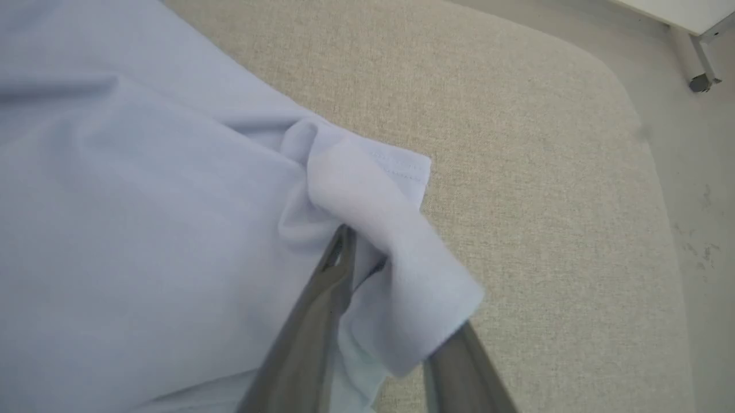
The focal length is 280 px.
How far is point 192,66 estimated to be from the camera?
0.175 meters

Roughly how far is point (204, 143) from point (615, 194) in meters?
0.313

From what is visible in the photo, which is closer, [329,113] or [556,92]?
[329,113]

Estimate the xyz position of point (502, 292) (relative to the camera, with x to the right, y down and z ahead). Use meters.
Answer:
(0.084, 0.054, 0.176)

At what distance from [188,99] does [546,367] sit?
273mm

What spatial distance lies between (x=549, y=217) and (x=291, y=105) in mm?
196

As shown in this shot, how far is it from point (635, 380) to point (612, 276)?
7.3cm

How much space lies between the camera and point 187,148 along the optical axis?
6.07 inches

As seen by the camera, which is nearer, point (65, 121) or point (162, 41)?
point (65, 121)

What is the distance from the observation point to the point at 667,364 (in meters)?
0.202

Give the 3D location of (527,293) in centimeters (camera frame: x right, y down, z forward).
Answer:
(10.4, 5.6, 18.1)

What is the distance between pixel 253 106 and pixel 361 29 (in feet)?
0.368

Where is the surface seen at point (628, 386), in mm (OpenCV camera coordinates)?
(182, 125, 187)

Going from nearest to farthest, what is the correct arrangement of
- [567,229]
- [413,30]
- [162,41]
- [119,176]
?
[119,176], [162,41], [567,229], [413,30]

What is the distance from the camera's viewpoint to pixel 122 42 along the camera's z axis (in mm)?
170

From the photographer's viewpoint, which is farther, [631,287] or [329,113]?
[631,287]

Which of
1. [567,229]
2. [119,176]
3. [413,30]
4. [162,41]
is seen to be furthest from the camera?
[413,30]

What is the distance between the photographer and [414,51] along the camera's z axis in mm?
226

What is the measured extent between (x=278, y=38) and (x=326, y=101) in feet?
0.201

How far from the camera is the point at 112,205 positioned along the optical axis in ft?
0.428

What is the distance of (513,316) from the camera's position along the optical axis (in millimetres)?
174

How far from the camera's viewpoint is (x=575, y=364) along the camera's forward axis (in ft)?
0.585

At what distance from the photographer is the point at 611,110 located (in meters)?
0.273
